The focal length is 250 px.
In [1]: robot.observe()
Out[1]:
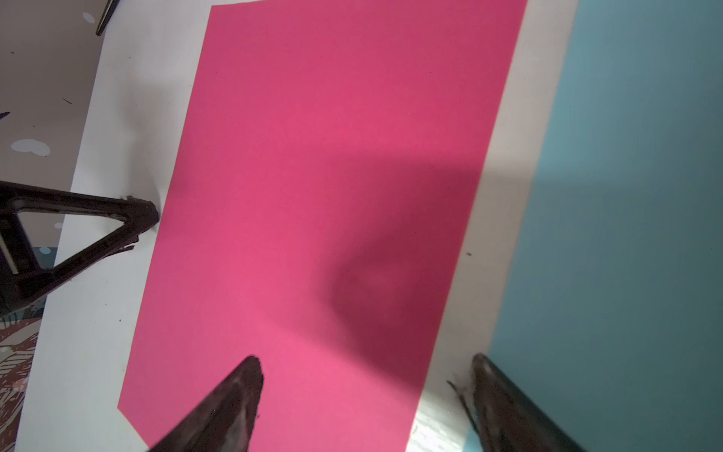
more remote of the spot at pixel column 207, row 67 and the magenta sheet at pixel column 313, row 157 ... The spot at pixel column 207, row 67
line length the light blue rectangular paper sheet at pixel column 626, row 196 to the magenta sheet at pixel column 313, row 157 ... 129 mm
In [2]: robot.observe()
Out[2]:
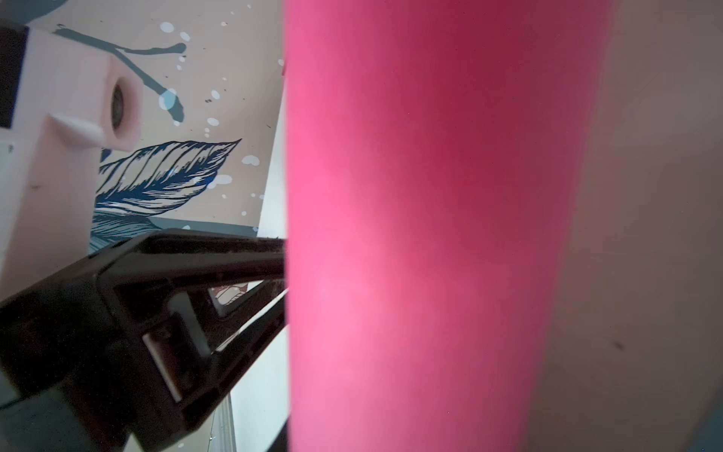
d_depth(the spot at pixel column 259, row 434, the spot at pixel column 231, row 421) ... 210 mm
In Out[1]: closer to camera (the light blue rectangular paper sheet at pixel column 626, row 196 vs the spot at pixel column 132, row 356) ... The light blue rectangular paper sheet at pixel column 626, row 196
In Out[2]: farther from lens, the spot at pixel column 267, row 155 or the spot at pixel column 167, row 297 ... The spot at pixel column 267, row 155
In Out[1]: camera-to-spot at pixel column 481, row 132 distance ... 104 mm
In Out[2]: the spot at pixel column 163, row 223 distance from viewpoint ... 409 mm
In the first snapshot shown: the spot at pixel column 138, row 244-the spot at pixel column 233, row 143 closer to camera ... The spot at pixel column 233, row 143
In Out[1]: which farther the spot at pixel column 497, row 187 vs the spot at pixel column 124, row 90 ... The spot at pixel column 124, row 90
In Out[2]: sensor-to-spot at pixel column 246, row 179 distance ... 452 mm
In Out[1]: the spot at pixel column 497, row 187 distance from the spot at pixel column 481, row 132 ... 22 mm
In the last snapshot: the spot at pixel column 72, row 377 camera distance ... 75 mm
